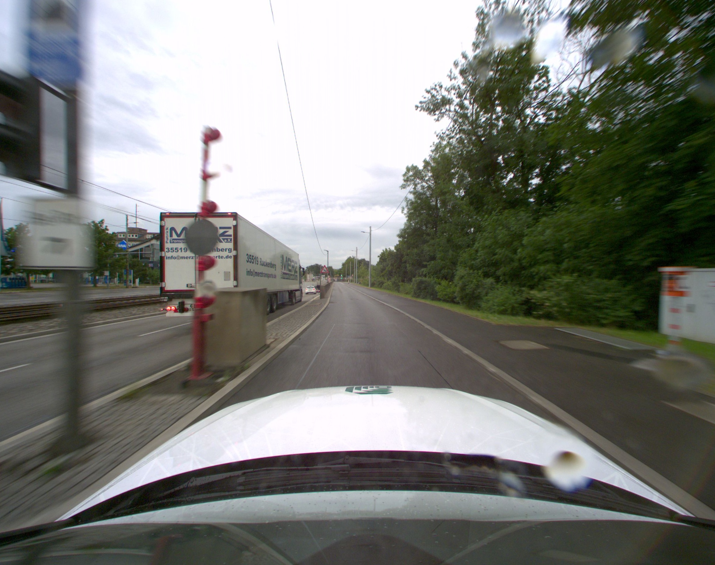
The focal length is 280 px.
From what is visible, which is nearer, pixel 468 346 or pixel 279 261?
pixel 468 346

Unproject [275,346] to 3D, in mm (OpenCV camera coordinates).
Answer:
(-1853, 1430, 6519)

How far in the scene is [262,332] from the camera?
19.8 ft

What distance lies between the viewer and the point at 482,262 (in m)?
17.7

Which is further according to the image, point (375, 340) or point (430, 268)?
point (430, 268)

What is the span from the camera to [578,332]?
6.92m

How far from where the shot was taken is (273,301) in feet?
50.6

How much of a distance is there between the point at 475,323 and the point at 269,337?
21.1ft

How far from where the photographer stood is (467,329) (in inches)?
323

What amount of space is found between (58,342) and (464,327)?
12156 mm

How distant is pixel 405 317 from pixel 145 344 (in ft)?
28.7

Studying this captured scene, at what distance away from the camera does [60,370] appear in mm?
5718

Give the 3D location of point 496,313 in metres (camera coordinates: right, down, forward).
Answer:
(6.25, 1.37, 12.57)

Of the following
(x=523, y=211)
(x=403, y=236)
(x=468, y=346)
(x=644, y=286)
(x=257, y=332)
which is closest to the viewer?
(x=257, y=332)

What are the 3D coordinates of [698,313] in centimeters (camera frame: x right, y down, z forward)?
(790, 70, 636)

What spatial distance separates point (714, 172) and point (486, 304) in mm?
8519

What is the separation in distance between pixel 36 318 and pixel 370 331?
14.2 m

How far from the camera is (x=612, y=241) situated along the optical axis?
1024cm

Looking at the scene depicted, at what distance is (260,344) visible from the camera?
6.01 meters

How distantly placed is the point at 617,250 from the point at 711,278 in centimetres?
437

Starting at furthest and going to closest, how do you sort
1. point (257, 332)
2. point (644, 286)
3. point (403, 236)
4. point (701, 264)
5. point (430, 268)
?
point (403, 236), point (430, 268), point (644, 286), point (701, 264), point (257, 332)

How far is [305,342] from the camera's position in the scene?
7.34 m

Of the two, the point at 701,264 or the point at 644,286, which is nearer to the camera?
the point at 701,264
